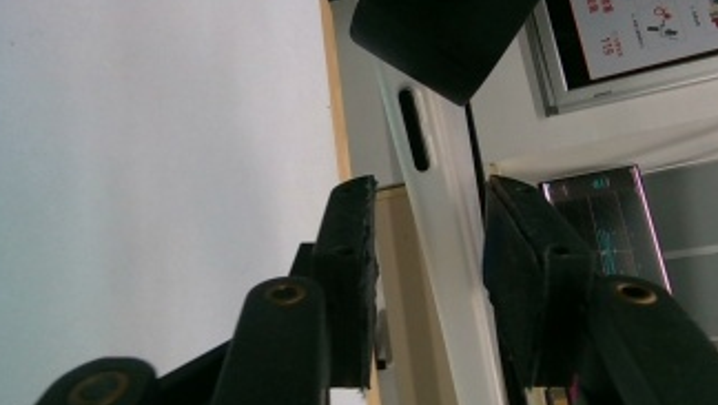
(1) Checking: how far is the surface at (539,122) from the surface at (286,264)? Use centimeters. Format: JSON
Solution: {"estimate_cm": 121.6}
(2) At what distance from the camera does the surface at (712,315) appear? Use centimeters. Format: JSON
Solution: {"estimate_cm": 169.6}
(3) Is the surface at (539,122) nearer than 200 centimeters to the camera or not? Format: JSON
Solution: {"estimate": true}
